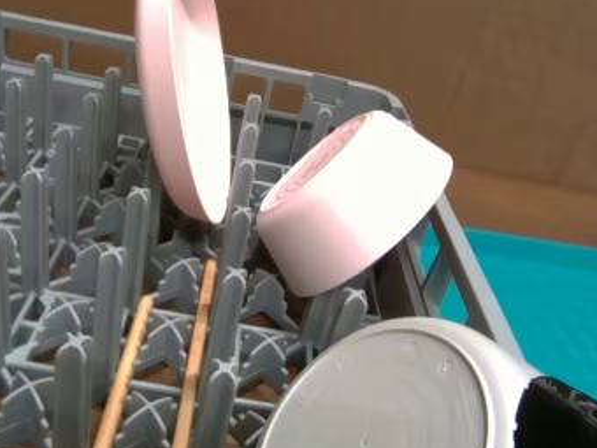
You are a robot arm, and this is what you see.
1. Say the depth of the spot at pixel <239, 331>. I need it in cm.
~32.3 centimeters
2. The spot at pixel <436, 378> and the spot at pixel <506, 248>: which one is nearer to the camera?
the spot at pixel <436, 378>
3. what is distance of the spot at pixel <273, 157> to the camera
I need it in cm.
~49.7 centimeters
4. Guess how far the spot at pixel <285, 95> is from the lens. I need it in cm.
~47.7 centimeters
